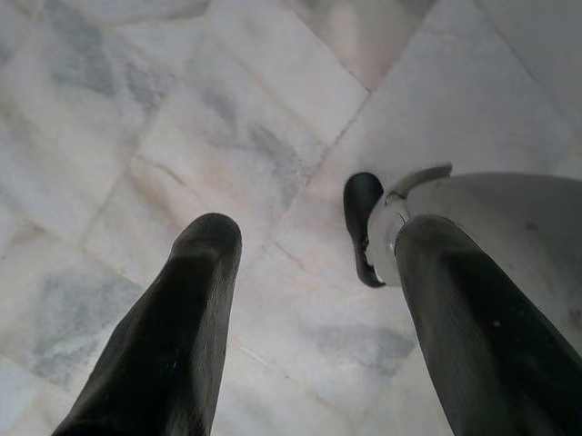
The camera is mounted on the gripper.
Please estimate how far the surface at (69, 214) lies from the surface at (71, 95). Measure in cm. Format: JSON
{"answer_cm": 20.1}
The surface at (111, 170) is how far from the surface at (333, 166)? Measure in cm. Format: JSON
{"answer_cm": 37.6}
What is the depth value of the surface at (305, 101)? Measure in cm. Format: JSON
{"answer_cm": 59.3}
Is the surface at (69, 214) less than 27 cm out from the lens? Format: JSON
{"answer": false}
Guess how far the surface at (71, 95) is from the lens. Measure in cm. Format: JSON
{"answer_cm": 60.3}
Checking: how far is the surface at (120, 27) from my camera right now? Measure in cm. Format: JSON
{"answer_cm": 58.6}
